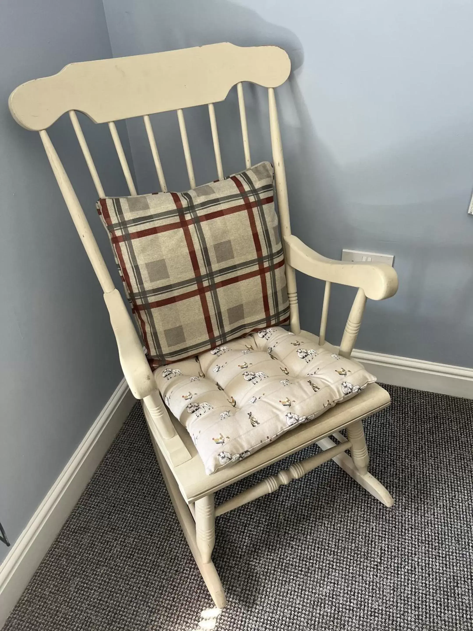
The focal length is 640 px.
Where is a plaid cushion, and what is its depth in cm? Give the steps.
Pixel: (201, 262)
Endpoints: (142, 336), (271, 166)
Apparent size = sqrt((271 - 142)^2 + (336 - 166)^2) = 213 px
Physical size ≈ 46.7 cm
Distance = focal length * physical size / apparent size = 640 * 46.7 / 213 = 140.3 cm
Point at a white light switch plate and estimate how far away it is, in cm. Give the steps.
Pixel: (367, 257)
Endpoints: (342, 254), (393, 259)
Apparent size = sqrt((393 - 342)^2 + (259 - 254)^2) = 51 px
Physical size ≈ 13.5 cm
Distance = focal length * physical size / apparent size = 640 * 13.5 / 51 = 169.4 cm
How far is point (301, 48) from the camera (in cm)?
144.9
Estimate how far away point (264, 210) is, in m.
1.431
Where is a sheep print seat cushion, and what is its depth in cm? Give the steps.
Pixel: (255, 391)
Endpoints: (173, 412), (360, 365)
Apparent size = sqrt((360 - 173)^2 + (412 - 365)^2) = 193 px
Physical size ≈ 39.8 cm
Distance = focal length * physical size / apparent size = 640 * 39.8 / 193 = 132.0 cm
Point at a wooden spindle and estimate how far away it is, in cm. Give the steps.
Pixel: (283, 207)
Endpoints: (270, 87), (296, 334)
Apparent size = sqrt((296 - 270)^2 + (334 - 87)^2) = 248 px
Physical size ≈ 57.9 cm
Distance = focal length * physical size / apparent size = 640 * 57.9 / 248 = 149.4 cm
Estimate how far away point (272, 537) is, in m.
1.491
